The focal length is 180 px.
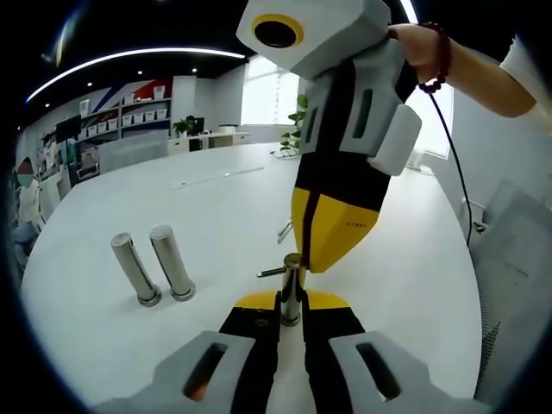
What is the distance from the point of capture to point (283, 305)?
117mm

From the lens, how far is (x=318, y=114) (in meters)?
0.10

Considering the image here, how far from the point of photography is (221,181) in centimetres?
42.0

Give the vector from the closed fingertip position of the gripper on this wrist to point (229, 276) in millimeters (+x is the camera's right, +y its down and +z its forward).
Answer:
(-61, 5, 47)

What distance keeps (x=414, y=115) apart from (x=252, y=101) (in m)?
4.27

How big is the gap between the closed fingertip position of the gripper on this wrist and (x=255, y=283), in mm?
56

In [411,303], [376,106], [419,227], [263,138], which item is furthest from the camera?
[263,138]

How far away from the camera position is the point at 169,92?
3.40 metres

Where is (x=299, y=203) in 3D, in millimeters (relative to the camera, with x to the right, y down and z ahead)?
(7, -4, 110)

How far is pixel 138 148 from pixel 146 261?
904 millimetres

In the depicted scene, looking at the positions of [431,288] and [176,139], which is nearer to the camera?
[431,288]

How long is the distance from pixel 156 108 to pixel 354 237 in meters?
5.46

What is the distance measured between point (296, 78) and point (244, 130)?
67.85 inches

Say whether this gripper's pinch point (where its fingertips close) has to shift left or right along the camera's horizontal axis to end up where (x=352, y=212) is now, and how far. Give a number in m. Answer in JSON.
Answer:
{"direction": "right", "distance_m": 0.026}

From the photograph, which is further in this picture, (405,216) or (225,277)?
(405,216)

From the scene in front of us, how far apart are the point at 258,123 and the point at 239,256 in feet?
12.78

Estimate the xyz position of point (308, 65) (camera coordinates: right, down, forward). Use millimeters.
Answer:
(12, -91, 88)

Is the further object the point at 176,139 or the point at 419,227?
the point at 176,139

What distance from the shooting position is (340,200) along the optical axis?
82mm

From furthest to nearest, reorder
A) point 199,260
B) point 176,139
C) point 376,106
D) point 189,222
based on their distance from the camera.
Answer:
point 176,139
point 189,222
point 199,260
point 376,106

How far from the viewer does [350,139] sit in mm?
76

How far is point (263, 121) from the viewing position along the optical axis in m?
3.42

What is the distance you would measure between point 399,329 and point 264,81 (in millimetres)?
4139

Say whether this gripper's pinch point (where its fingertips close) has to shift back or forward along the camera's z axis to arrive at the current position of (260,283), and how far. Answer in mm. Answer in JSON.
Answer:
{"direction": "forward", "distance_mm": 43}

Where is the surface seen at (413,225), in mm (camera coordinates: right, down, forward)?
(230, 28, 280)

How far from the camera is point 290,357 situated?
0.314 ft

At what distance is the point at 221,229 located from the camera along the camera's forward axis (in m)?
0.23
